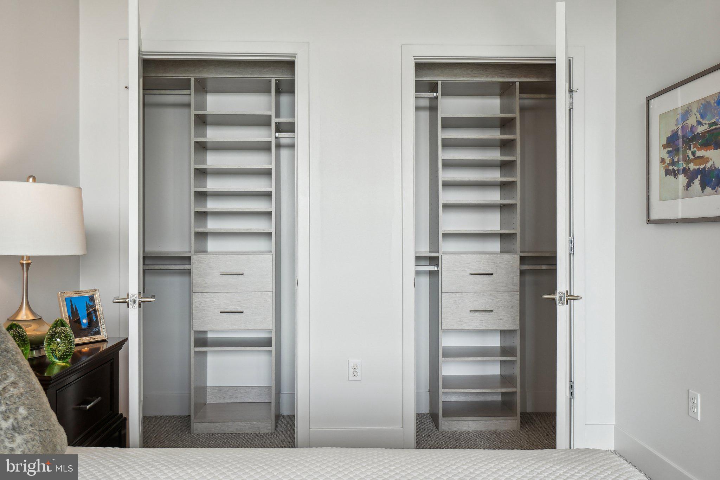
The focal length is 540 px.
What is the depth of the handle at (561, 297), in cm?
230.4
